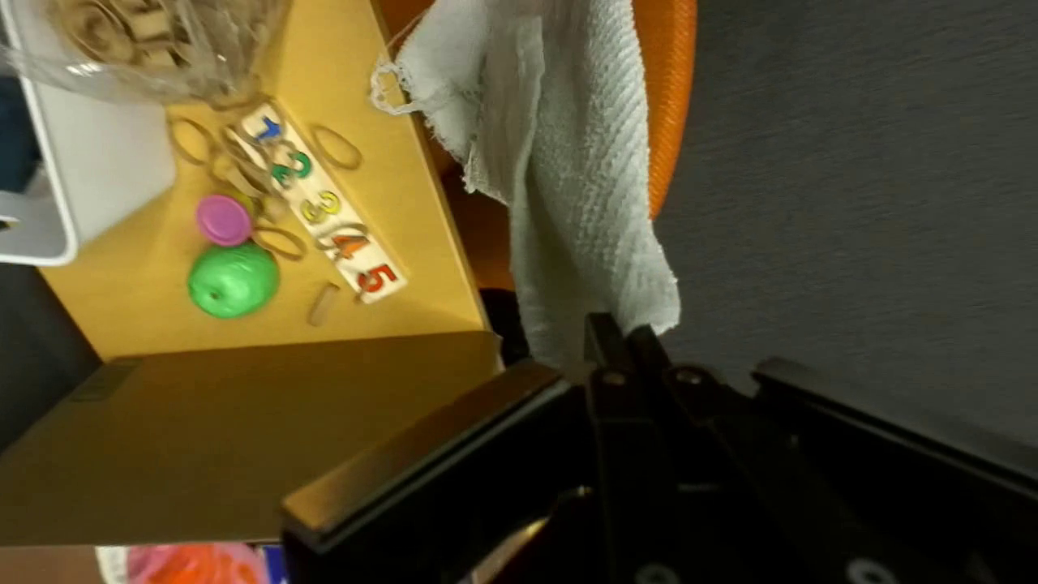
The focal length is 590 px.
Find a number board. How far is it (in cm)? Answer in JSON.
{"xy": [319, 203], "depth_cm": 58.0}
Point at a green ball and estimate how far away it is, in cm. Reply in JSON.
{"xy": [236, 278], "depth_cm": 56.1}
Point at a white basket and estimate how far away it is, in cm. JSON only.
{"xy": [106, 151], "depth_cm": 47.5}
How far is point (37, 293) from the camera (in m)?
0.650
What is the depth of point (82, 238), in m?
0.459
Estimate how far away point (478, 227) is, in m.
0.706
